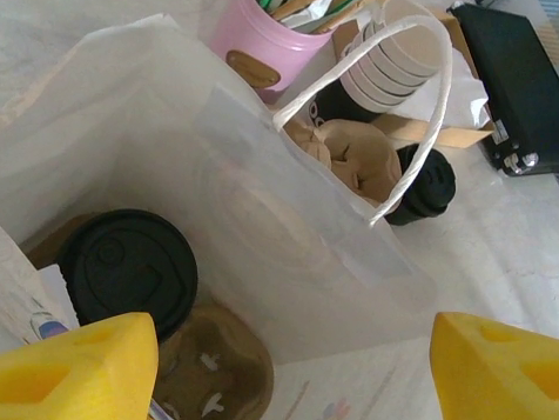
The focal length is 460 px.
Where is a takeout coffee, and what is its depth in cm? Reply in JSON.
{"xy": [129, 272], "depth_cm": 27.5}
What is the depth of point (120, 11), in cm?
52.2
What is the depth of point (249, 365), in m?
0.378
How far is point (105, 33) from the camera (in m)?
0.187
